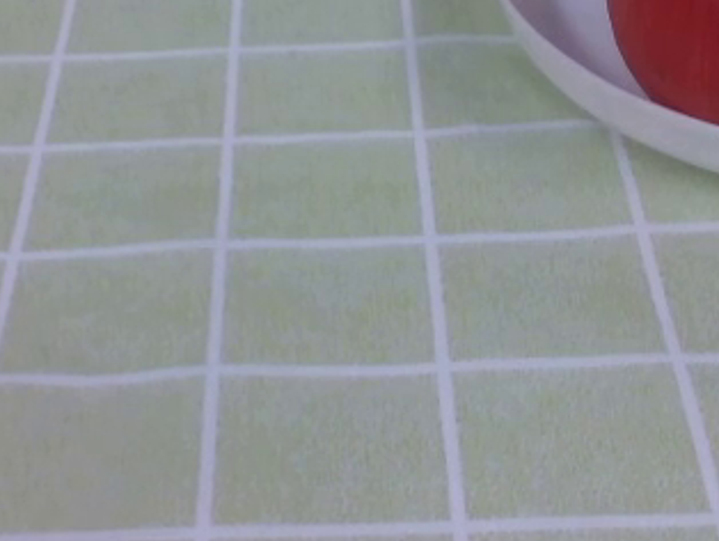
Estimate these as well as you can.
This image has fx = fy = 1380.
Input: Please estimate how far point (658, 473) lies from point (149, 179).
Options: 14.2 cm | 8.9 cm
Output: 14.2 cm
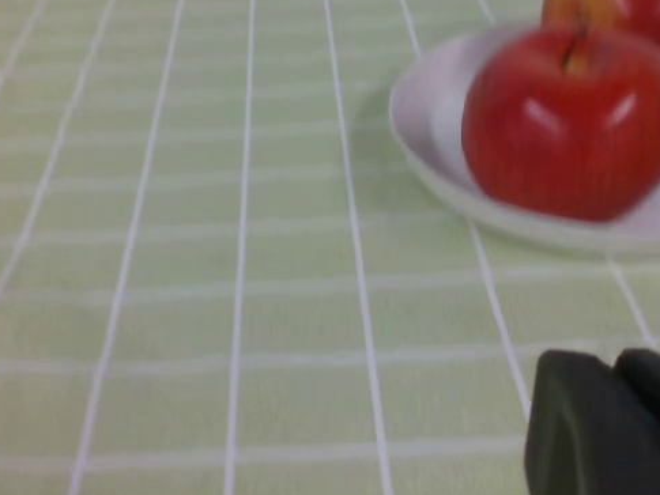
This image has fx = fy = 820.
Input: Please estimate how far point (585, 246) lies from the white plate at (426, 132).
Options: 6.3 cm | 10.9 cm
Output: 10.9 cm
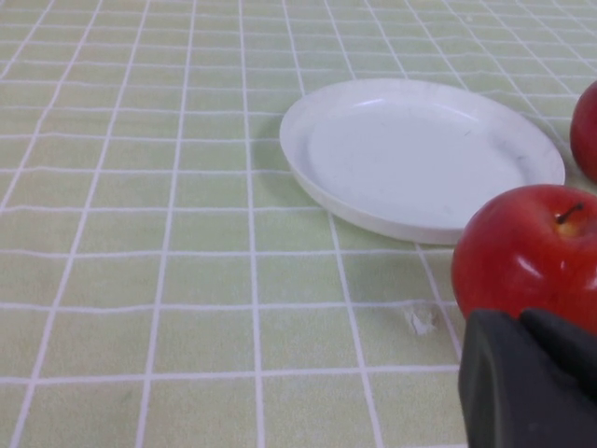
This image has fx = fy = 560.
Input: Please estimate how far the white plate at (420, 159) lies from the small white scuff at (422, 318).
Options: 29.4 cm | 41.8 cm | 14.6 cm | 20.7 cm
Output: 14.6 cm
